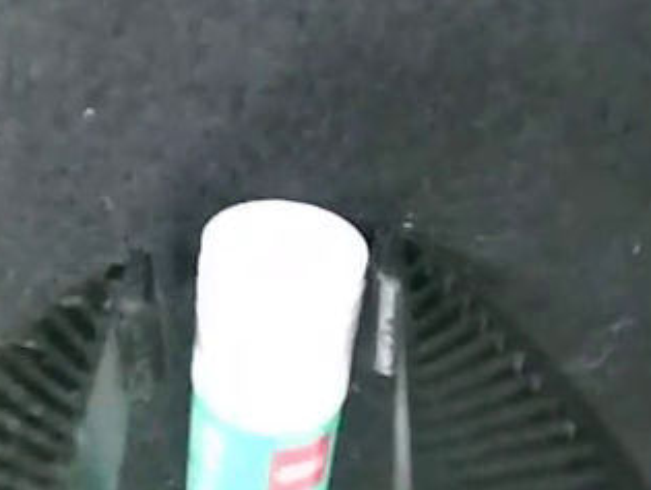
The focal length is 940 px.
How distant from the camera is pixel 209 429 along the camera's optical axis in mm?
129

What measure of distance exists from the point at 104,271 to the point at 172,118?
2.4 centimetres

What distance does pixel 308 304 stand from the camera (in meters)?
0.12

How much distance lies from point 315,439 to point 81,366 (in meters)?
0.04

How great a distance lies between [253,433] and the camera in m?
0.13

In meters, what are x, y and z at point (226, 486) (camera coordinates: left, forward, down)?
(0.014, 0.134, 0.033)

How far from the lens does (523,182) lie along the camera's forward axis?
0.399 ft

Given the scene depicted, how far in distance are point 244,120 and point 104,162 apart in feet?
0.06

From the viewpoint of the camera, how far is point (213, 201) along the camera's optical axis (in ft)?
0.40

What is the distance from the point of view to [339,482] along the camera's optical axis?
15.6 centimetres

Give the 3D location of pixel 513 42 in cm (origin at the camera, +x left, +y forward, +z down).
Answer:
(-2.2, 11.1, -2.4)

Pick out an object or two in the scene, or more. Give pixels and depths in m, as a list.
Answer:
- white-capped stick [275,288]: 0.116 m

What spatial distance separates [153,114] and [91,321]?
0.03m

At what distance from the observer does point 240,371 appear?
0.399 ft

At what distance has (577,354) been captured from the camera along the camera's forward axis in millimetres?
138
